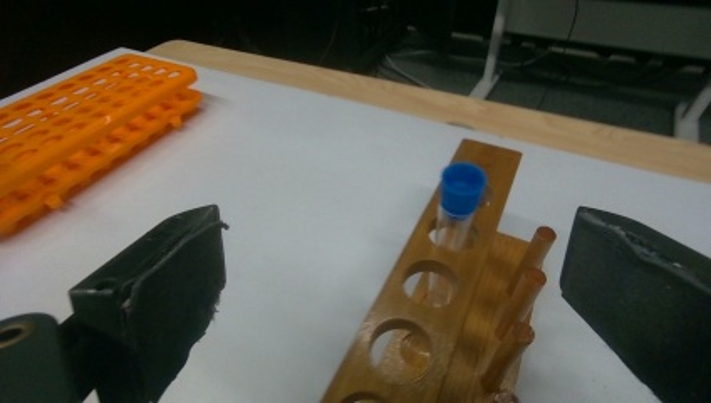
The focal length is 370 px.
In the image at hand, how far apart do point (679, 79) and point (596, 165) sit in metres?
1.835

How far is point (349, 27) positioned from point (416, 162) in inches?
53.56

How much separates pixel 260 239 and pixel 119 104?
0.216m

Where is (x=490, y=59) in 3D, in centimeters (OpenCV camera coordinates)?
(58.8, -61.3, 156.0)

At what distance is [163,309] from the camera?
66 millimetres

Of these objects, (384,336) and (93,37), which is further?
(93,37)

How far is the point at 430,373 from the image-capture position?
0.124 metres

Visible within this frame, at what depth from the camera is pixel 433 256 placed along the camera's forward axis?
0.158 m

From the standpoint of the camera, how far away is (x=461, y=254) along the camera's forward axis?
158mm

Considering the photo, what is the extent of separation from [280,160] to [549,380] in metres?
0.272

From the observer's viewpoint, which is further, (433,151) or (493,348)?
(433,151)

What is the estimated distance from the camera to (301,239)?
28.0cm

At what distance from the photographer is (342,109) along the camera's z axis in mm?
408

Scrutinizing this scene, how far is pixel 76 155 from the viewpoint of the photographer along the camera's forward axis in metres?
0.334

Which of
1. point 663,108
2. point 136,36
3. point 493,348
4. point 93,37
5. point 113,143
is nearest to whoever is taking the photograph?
point 493,348

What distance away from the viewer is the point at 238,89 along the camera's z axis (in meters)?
0.455

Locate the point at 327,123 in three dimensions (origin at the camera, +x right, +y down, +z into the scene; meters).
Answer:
(-0.028, -0.084, 0.392)
